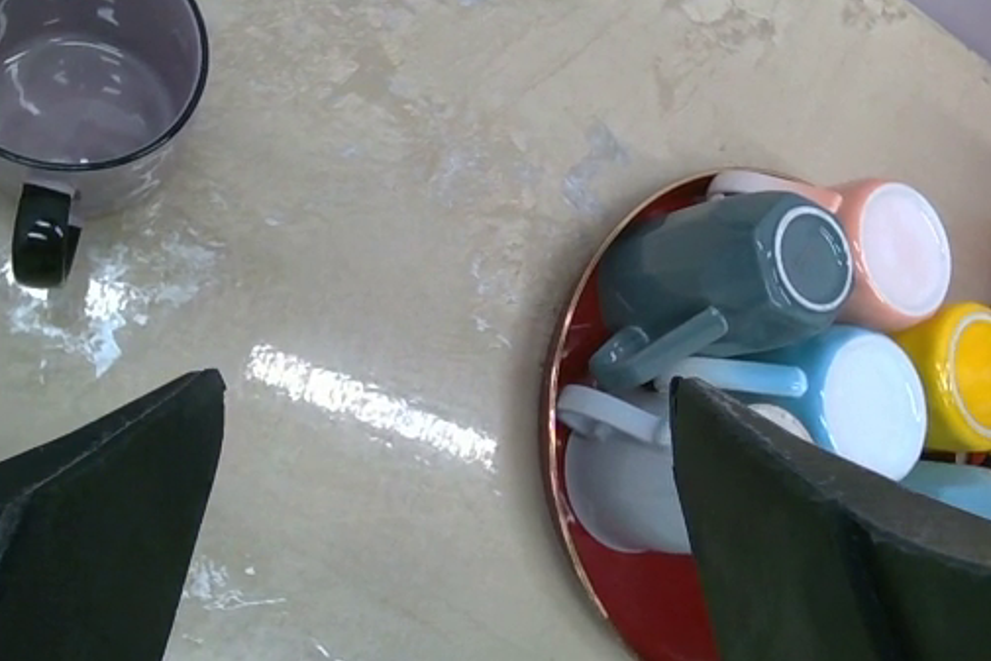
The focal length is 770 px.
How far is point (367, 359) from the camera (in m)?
0.364
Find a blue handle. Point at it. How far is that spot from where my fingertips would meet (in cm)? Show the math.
Where the fingertips would meet: pixel (443, 389), depth ≈ 14.8 cm
Blue handle: pixel (632, 359), depth ≈ 36.1 cm
Ahead = object depth − fingertip depth = 36.1 − 14.8 = 21.3 cm
Right of the fingertips ≈ 7.8 cm
Down from the fingertips ≈ 2.1 cm
Total distance = √(ahead² + right² + down²) = √(21.3² + 7.8² + 2.1²) = 22.8 cm
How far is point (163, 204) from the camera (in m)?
0.336
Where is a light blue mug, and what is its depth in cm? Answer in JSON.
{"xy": [850, 383], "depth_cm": 36.5}
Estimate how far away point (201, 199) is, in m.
0.343
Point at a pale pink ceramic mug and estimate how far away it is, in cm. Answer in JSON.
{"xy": [897, 238], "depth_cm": 39.6}
